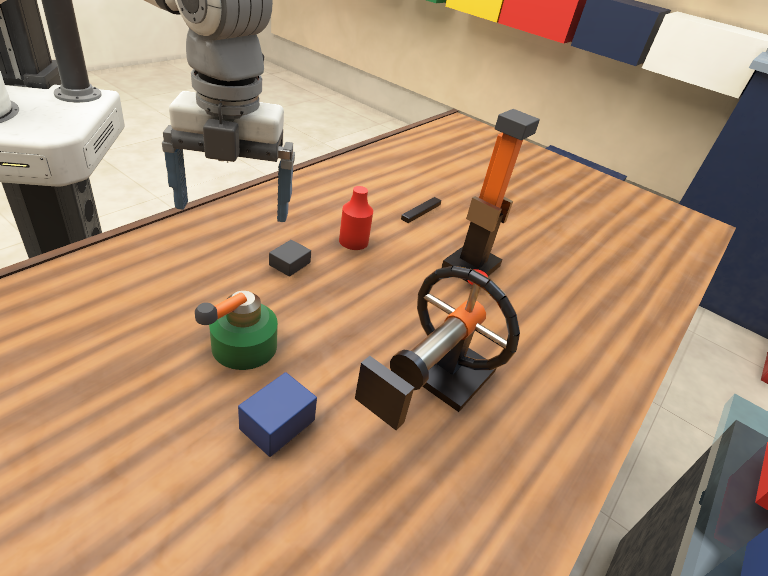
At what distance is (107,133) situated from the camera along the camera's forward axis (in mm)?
1085

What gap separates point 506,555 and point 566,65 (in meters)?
3.01

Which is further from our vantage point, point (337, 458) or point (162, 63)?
point (162, 63)

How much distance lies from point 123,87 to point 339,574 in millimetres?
3923

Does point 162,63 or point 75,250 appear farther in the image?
point 162,63

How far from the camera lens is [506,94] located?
325.8cm

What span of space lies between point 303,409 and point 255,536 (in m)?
0.15

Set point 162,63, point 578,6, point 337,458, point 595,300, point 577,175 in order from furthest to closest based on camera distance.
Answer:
1. point 162,63
2. point 578,6
3. point 577,175
4. point 595,300
5. point 337,458

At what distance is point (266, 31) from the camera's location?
171.74 inches

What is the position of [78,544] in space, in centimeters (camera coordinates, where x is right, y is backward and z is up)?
(-31.7, -52.8, -26.6)

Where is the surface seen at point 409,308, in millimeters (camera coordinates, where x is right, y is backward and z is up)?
(45, -895, -36)

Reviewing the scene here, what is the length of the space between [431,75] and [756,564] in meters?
3.35

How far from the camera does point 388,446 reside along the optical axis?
673mm

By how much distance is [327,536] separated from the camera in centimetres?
57.1

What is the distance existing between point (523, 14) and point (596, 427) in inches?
104.12

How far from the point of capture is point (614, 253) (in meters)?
1.15

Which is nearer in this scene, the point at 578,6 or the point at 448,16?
the point at 578,6

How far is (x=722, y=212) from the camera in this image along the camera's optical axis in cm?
231.5

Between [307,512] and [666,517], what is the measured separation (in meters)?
1.02

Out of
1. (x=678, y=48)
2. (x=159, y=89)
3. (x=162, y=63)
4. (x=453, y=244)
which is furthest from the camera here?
(x=162, y=63)

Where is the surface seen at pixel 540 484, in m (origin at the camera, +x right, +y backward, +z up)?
(0.204, -0.663, -0.256)

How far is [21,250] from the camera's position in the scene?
212.2cm

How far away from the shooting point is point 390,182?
4.098 ft
